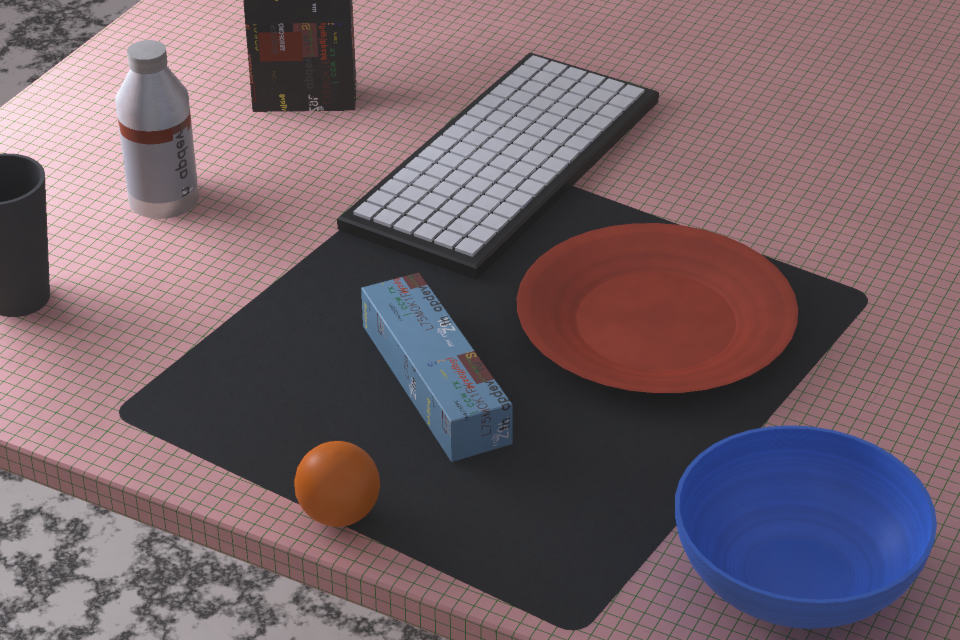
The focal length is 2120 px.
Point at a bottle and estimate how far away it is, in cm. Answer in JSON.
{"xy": [156, 135], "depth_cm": 165.9}
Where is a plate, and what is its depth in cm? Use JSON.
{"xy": [657, 308], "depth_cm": 160.2}
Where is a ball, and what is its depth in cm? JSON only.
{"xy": [337, 483], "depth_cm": 138.4}
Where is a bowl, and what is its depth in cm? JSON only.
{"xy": [804, 525], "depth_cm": 141.1}
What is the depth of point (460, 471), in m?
1.464
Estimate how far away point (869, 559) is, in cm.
138.2
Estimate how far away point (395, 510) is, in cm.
143.3
